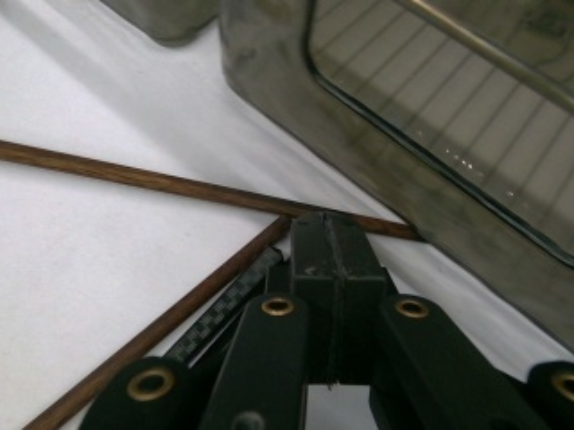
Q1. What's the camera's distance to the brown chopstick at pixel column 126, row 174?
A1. I'd say 12.0 centimetres.

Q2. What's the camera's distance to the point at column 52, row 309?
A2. I'd say 10.3 centimetres.

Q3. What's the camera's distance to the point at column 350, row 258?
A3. I'd say 7.6 centimetres.

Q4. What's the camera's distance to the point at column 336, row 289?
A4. I'd say 7.1 centimetres.

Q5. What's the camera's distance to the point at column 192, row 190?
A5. I'd say 11.9 centimetres.

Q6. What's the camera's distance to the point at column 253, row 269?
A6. I'd say 10.0 centimetres.

